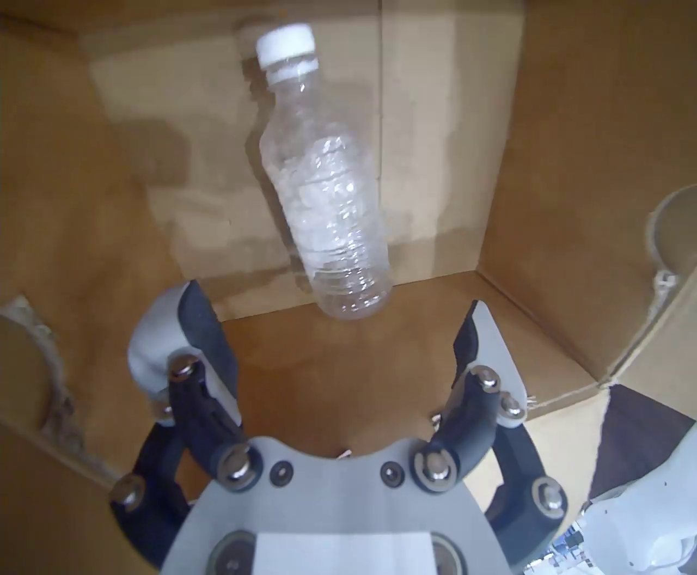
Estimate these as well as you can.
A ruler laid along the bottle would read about 182 mm.
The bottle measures 67 mm across.
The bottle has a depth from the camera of 158 mm.
